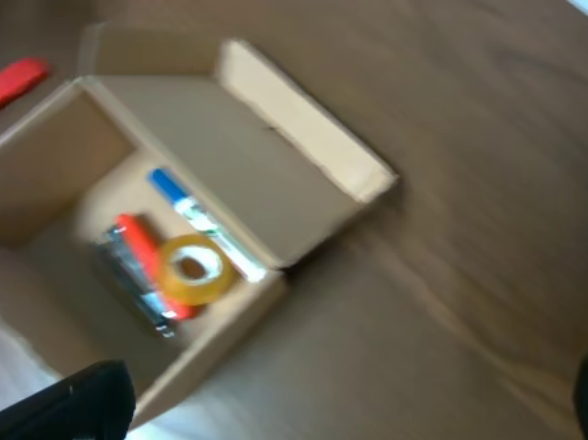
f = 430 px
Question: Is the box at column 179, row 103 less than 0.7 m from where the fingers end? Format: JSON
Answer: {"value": true}

